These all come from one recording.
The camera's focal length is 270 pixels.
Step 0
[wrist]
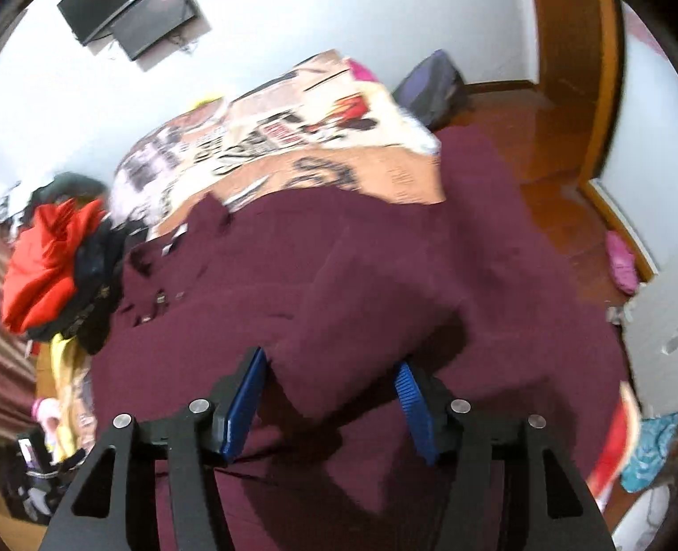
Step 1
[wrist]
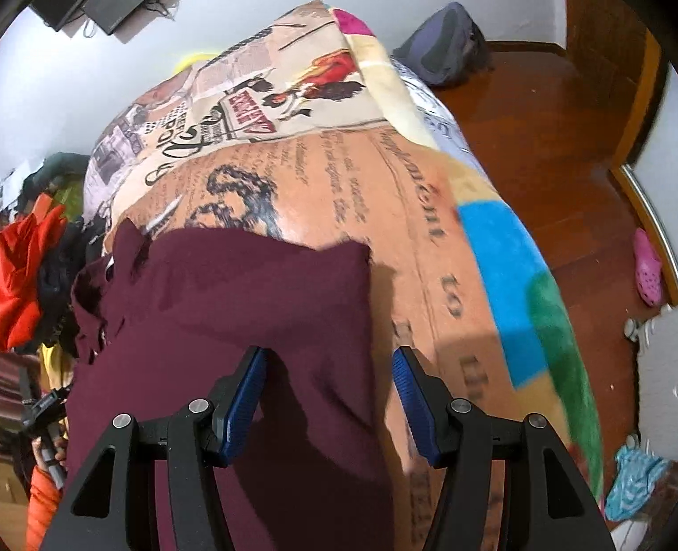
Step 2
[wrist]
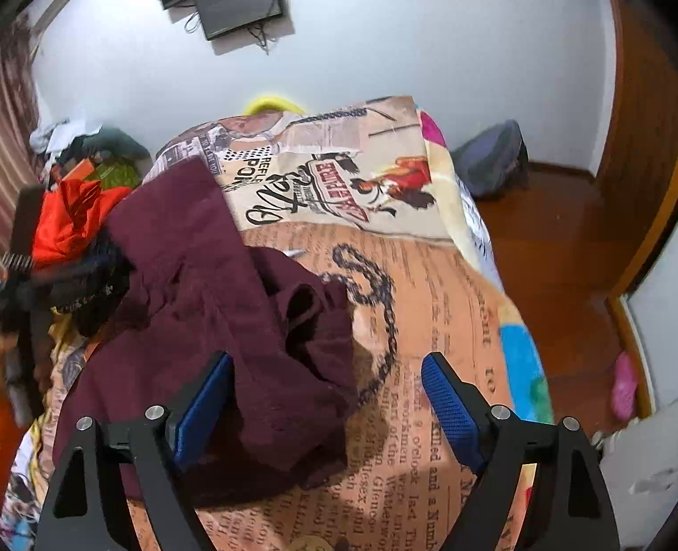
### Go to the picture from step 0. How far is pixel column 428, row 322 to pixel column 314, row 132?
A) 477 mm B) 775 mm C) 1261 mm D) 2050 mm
A) 477 mm

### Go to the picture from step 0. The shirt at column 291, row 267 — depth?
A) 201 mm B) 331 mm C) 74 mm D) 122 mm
A) 201 mm

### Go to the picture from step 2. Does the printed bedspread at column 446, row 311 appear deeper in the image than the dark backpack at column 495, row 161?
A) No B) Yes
A) No

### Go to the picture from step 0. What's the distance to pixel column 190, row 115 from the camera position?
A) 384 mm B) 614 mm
B) 614 mm

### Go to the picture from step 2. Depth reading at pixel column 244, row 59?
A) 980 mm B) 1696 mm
A) 980 mm

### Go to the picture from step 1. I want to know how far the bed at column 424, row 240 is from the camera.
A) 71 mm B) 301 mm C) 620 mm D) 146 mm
D) 146 mm

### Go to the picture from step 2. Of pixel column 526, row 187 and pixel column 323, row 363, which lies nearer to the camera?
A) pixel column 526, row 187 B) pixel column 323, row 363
B) pixel column 323, row 363

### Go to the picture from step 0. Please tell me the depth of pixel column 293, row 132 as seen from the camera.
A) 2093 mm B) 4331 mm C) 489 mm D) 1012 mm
C) 489 mm

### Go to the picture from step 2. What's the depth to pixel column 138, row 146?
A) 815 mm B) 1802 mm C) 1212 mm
C) 1212 mm

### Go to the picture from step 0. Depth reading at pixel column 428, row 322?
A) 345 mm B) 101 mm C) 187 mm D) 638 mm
B) 101 mm

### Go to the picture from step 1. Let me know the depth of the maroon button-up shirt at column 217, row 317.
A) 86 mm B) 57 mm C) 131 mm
C) 131 mm

